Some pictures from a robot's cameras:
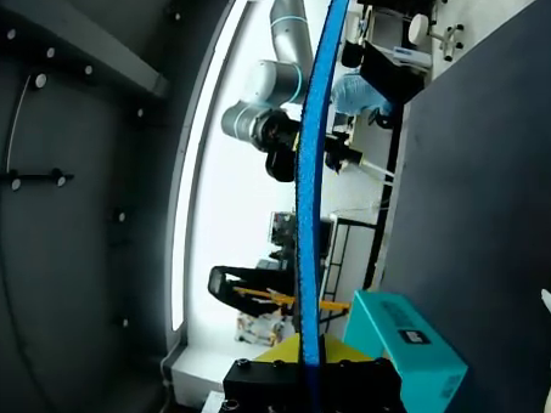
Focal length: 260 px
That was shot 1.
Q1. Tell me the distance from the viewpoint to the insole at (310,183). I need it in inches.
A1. 3.2 in

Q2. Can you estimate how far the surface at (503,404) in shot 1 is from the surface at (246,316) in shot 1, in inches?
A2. 136.9 in

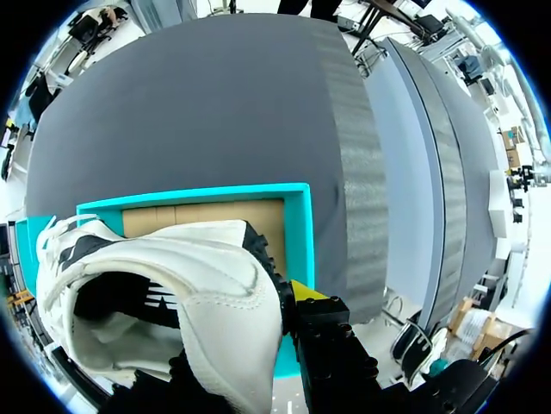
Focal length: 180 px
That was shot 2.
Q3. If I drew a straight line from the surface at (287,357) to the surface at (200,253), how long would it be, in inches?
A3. 11.7 in

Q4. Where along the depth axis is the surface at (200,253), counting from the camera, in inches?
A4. 3.0 in

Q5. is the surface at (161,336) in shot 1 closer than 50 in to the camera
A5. nope

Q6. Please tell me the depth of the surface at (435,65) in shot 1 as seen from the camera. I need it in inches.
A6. 81.9 in

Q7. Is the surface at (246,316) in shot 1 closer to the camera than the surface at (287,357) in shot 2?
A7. nope

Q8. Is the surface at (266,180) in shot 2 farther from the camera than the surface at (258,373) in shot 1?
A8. yep

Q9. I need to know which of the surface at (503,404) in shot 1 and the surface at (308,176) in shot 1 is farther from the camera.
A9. the surface at (503,404) in shot 1

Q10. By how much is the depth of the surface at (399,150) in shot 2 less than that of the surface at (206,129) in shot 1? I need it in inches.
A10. 105.1 in

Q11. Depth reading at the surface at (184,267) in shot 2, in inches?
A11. 2.6 in

